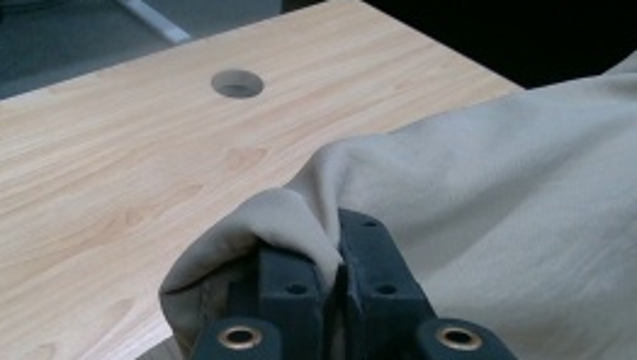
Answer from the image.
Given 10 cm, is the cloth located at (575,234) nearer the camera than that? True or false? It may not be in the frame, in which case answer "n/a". false
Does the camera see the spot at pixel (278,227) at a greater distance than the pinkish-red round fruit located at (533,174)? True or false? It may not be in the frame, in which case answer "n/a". n/a
